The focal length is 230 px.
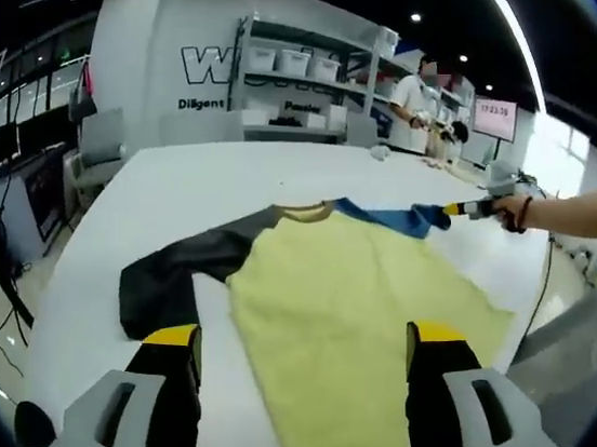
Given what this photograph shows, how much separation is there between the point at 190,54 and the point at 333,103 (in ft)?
6.54

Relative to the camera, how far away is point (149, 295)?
0.21 metres

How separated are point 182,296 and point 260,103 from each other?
2.33 metres

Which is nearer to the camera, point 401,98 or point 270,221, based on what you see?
point 270,221

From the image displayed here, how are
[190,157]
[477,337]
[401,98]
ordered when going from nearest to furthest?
[477,337], [190,157], [401,98]

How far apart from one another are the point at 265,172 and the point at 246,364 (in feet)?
1.79

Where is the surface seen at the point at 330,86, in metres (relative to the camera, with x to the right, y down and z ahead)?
(0.381, -1.650, 2.400)

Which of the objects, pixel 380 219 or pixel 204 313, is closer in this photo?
pixel 204 313

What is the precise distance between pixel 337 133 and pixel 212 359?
256.3cm

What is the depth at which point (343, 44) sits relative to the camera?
204.9cm

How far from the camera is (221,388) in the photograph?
15.1 cm

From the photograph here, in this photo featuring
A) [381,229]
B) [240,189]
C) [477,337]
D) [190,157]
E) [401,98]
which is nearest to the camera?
[477,337]

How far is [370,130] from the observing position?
7.927ft

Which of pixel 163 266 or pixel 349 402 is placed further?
pixel 163 266

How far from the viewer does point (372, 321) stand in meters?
0.23

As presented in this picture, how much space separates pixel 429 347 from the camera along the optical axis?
0.241 ft

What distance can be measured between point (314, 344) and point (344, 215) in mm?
294

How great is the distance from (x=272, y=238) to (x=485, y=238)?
0.56 m

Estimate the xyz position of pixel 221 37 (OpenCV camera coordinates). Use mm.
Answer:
(-870, -2087, 1825)

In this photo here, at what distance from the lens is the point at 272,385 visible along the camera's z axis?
0.16m

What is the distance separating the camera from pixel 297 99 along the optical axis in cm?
264.0

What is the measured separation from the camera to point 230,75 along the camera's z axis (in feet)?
6.98

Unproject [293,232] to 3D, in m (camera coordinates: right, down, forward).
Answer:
(-0.008, 0.015, 0.371)
